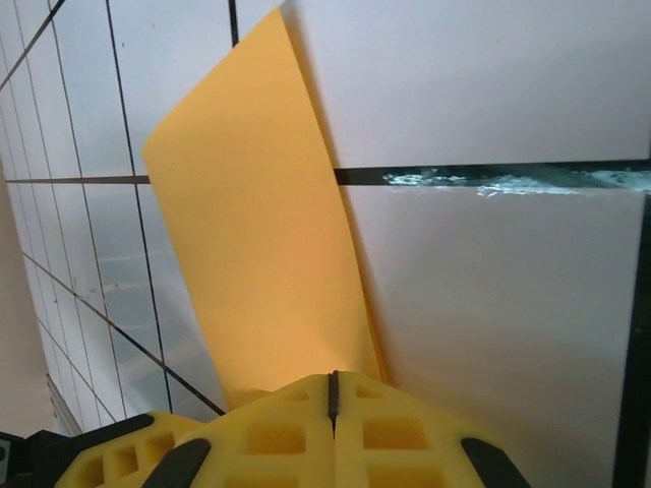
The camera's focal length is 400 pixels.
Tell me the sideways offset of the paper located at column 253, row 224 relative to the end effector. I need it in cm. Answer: left 2.4
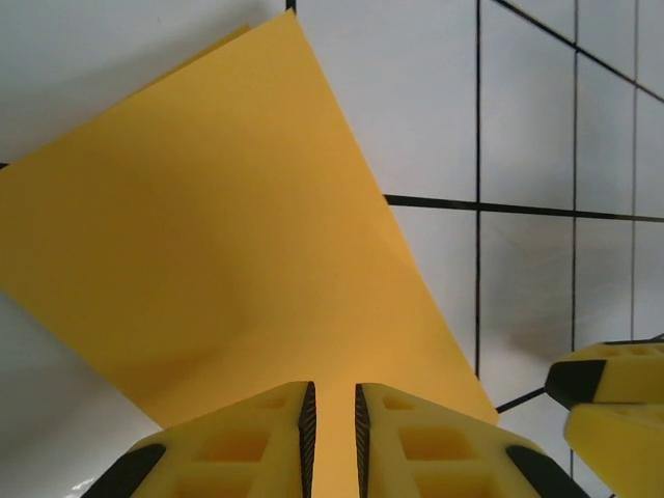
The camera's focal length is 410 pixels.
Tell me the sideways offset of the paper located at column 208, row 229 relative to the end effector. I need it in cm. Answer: left 3.5
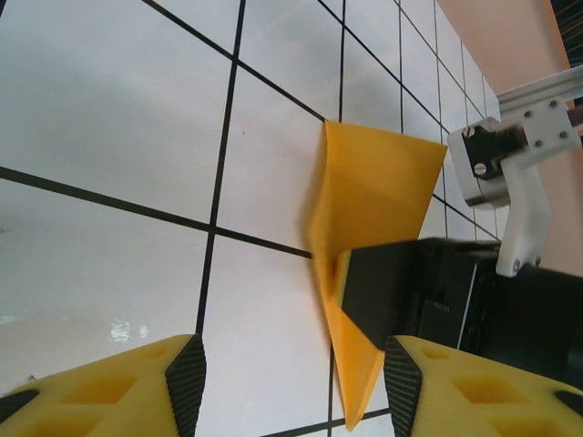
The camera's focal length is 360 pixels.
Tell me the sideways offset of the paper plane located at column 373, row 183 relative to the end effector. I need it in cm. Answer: right 5.1
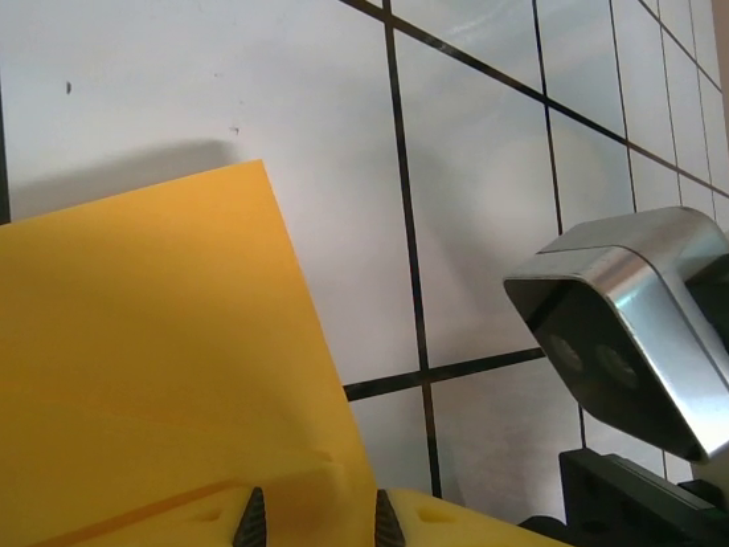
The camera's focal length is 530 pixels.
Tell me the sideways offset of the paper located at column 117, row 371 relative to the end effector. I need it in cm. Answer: left 3.3
